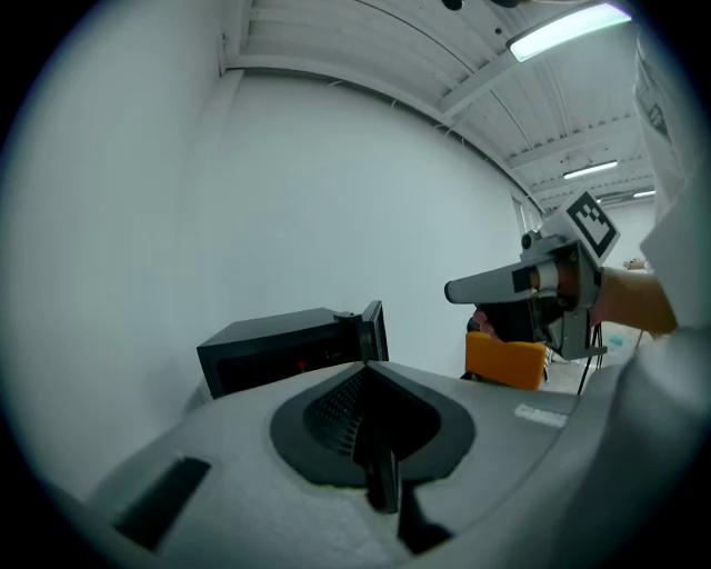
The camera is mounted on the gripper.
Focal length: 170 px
The point at (x=214, y=361) is how far from the camera (millimetres)?
Answer: Roughly 282 millimeters from the viewpoint.
I'm wondering how far the point at (x=443, y=231) is from the point at (x=289, y=303). (in millimetres)
Answer: It comes to 1278 millimeters.
distance camera the point at (x=364, y=132)
(in millimetres)
Answer: Its depth is about 992 millimeters.
Need depth of the point at (x=289, y=303) from the camera. (in millimetres)
Answer: It's about 748 millimeters away.
What's farther from the viewpoint: the point at (x=443, y=231) or the point at (x=327, y=209)?
Answer: Probably the point at (x=443, y=231).
Estimate the distance between the camera and the point at (x=424, y=322). (in millimetres)
Answer: About 1132 millimeters.
